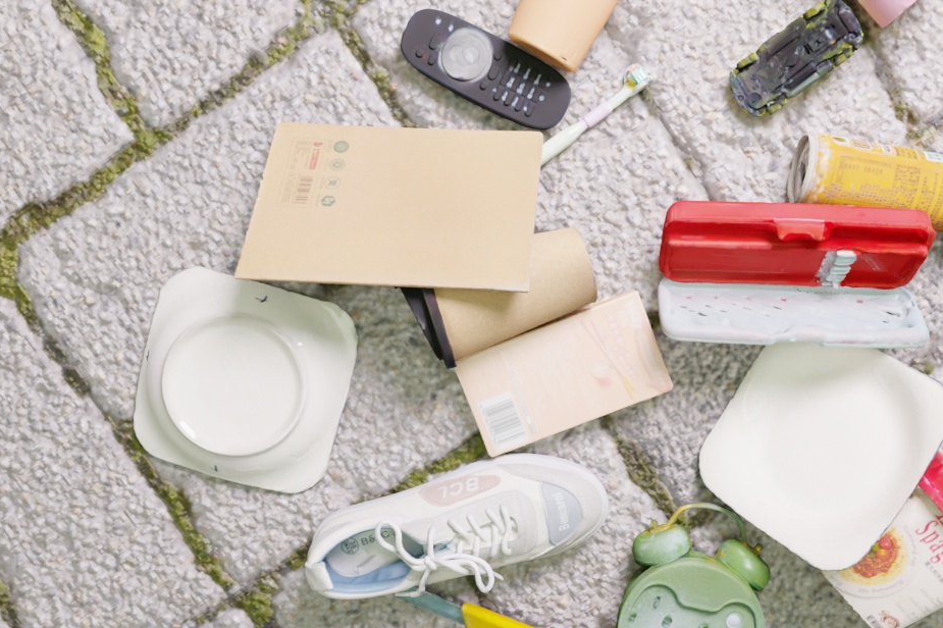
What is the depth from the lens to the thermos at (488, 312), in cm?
70.9
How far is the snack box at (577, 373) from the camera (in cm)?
74.4
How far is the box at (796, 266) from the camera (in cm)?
70.2
